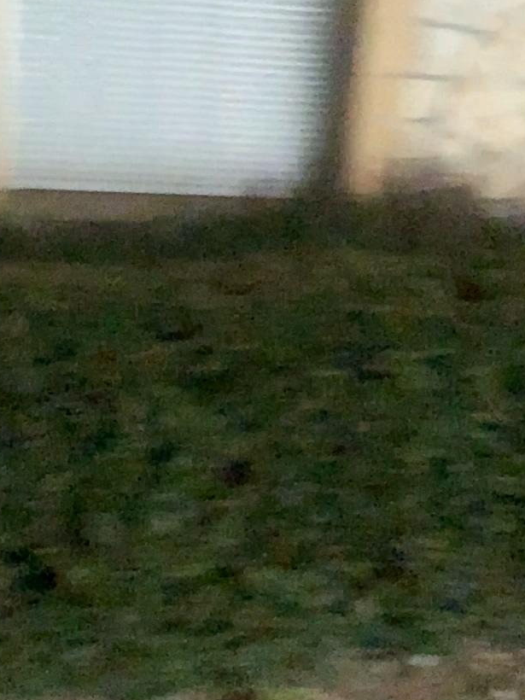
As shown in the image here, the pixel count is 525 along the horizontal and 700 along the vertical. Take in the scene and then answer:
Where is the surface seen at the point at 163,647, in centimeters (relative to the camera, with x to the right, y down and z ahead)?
(-15, 45, 206)

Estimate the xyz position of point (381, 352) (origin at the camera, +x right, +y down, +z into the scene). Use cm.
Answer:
(17, 0, 196)

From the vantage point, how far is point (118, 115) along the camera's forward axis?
4.88 m

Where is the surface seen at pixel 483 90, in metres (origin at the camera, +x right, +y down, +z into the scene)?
(0.80, -0.94, 4.88)

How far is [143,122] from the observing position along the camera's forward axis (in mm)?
4904

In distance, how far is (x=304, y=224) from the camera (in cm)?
372

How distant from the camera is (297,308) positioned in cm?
195

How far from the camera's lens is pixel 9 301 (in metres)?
1.88

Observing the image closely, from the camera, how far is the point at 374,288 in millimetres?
2036

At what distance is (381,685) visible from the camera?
2.30 m

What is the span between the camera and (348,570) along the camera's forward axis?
204 cm

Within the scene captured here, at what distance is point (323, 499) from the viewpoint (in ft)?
6.56
